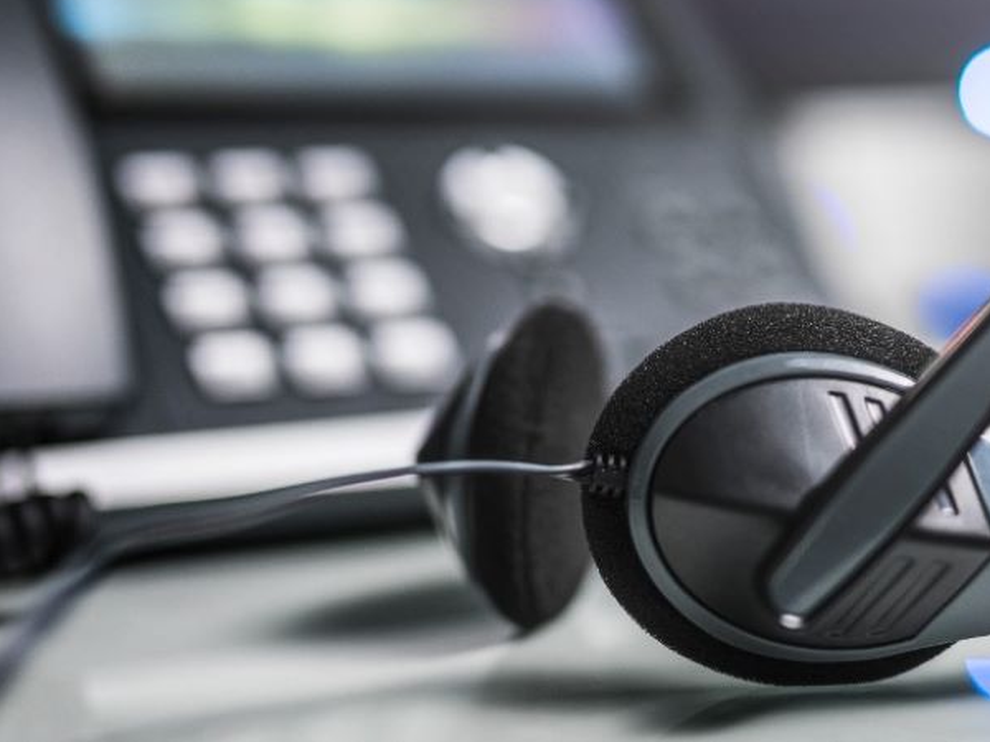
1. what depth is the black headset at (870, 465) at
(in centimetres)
About 33.3 cm.
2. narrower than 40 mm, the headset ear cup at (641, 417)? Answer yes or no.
No.
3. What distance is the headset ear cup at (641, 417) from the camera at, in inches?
About 13.8 in.
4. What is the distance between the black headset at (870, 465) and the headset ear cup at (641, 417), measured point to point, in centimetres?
About 4.0 cm.
